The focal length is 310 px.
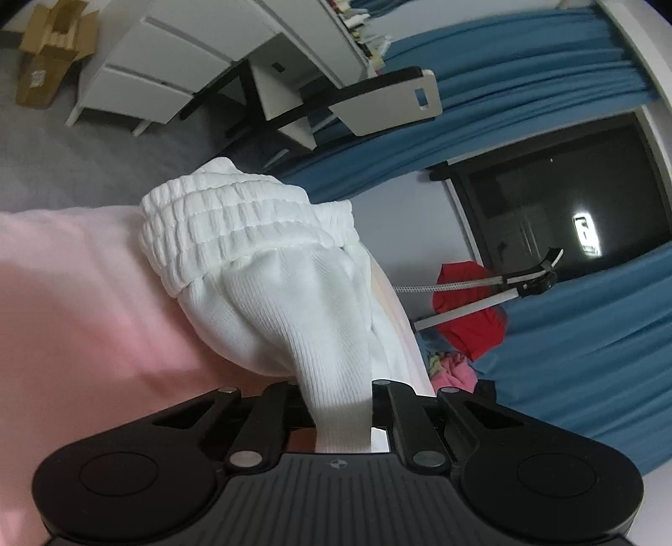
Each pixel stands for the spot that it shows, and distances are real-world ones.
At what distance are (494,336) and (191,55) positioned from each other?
1531mm

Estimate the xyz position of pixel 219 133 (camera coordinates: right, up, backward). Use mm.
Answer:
(-617, 848, -1426)

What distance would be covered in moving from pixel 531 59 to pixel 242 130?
1750 millimetres

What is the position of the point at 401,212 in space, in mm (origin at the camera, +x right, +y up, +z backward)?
(367, 453, -1690)

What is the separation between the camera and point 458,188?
1604 mm

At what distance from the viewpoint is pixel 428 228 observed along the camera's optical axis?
165.0 centimetres

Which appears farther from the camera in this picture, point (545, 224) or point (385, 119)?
point (545, 224)

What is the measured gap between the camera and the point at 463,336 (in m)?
1.27

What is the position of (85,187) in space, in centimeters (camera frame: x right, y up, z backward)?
(-79.3, 33.7, -71.2)

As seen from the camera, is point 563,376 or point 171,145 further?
point 563,376

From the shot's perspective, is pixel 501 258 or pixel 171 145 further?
pixel 501 258

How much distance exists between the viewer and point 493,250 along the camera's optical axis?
1.58 metres

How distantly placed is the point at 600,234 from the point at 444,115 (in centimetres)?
113.2

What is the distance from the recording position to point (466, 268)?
1326mm

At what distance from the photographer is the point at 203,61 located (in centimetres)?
70.5

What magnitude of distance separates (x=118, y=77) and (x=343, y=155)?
1265 mm

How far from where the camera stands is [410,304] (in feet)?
5.42

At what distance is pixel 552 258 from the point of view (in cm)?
96.5

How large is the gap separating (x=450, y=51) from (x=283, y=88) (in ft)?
3.35

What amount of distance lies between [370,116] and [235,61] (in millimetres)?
560

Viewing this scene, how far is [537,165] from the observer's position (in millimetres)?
1434
